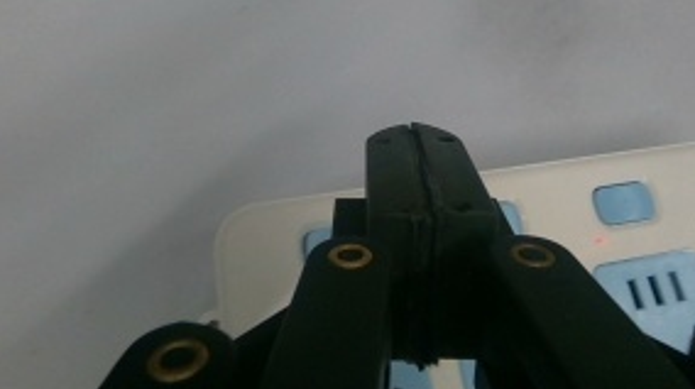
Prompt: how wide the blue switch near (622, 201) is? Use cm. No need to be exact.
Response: 1

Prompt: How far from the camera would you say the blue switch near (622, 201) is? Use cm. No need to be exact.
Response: 15

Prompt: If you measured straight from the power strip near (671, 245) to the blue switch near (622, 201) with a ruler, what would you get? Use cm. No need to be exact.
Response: 2

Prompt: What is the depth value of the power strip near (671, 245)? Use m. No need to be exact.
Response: 0.15

